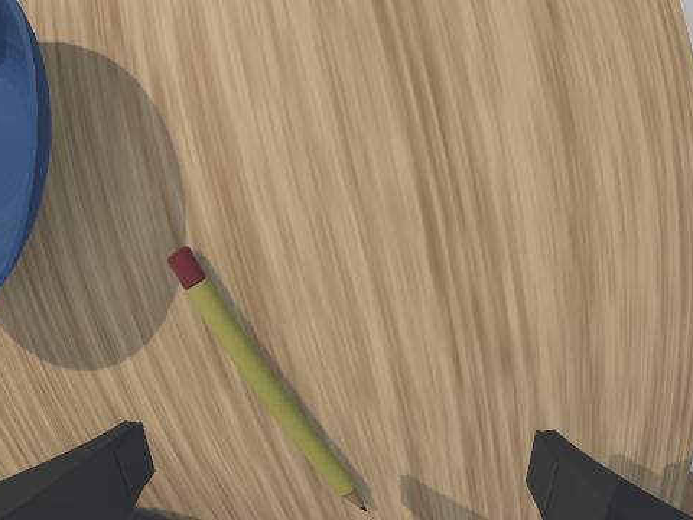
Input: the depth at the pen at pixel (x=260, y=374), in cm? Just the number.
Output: 16.6
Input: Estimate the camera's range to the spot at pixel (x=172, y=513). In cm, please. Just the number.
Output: 20.4
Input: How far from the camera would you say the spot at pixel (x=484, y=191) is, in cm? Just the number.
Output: 15.3
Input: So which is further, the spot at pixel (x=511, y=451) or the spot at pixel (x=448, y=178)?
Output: spot at pixel (x=511, y=451)
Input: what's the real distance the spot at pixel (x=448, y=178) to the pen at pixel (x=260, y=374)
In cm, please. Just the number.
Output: 10.4
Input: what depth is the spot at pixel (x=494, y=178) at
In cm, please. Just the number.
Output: 15.2
